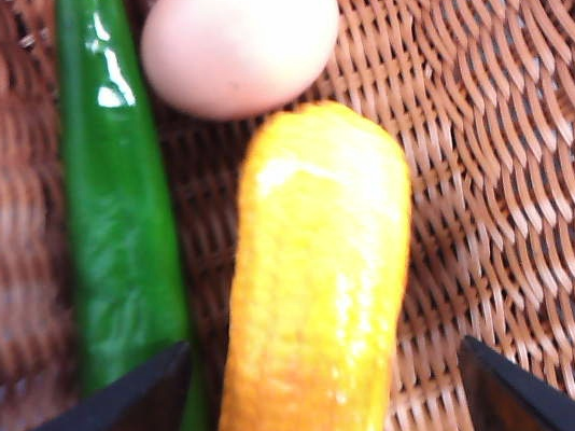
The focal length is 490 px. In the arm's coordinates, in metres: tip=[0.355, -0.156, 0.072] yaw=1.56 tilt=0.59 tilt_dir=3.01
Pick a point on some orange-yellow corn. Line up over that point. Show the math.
Orange-yellow corn: at (319, 300)
Going straight down, the gripper lands at: (330, 351)
Offset right in the picture ≈ -0.003 m
Offset up in the picture ≈ 0.012 m
Picture right, in the arm's axes = (cos(yaw), sin(yaw)) = (cos(1.56), sin(1.56)) = (0.011, 1.000)
Picture up, in the arm's axes = (-sin(yaw), cos(yaw)) = (-1.000, 0.011)
Move = offset right × picture right + offset up × picture up = -0.003 × (0.011, 1.000) + 0.012 × (-1.000, 0.011) = (-0.012, -0.003) m
New position = tip + move = (0.355, -0.156) + (-0.012, -0.003) = (0.343, -0.159) m
Length of the move = √((-0.012)² + (-0.003)²) = 0.012 m
Lined up before the move (within 0.02 m)? 0.012 < 0.02, so yes
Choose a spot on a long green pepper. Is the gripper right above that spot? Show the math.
Long green pepper: at (120, 213)
Going straight down, the gripper lands at: (330, 351)
Offset right in the picture ≈ -0.056 m
Offset up in the picture ≈ 0.036 m
Picture right, in the arm's axes = (cos(yaw), sin(yaw)) = (cos(1.56), sin(1.56)) = (0.011, 1.000)
Picture up, in the arm's axes = (-sin(yaw), cos(yaw)) = (-1.000, 0.011)
Move = offset right × picture right + offset up × picture up = -0.056 × (0.011, 1.000) + 0.036 × (-1.000, 0.011) = (-0.037, -0.056) m
New position = tip + move = (0.355, -0.156) + (-0.037, -0.056) = (0.318, -0.212) m
Length of the move = √((-0.037)² + (-0.056)²) = 0.067 m
Lined up (within 0.02 m)? 0.067 ≥ 0.02, so no
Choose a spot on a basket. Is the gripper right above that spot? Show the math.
Basket: at (534, 191)
Going straight down, the gripper lands at: (330, 351)
Offset right in the picture ≈ 0.068 m
Offset up in the picture ≈ 0.050 m
Picture right, in the arm's axes = (cos(yaw), sin(yaw)) = (cos(1.56), sin(1.56)) = (0.011, 1.000)
Picture up, in the arm's axes = (-sin(yaw), cos(yaw)) = (-1.000, 0.011)
Move = offset right × picture right + offset up × picture up = 0.068 × (0.011, 1.000) + 0.050 × (-1.000, 0.011) = (-0.049, 0.069) m
New position = tip + move = (0.355, -0.156) + (-0.049, 0.069) = (0.306, -0.087) m
Length of the move = √((-0.049)² + 0.069²) = 0.085 m
Lined up (within 0.02 m)? 0.085 ≥ 0.02, so no
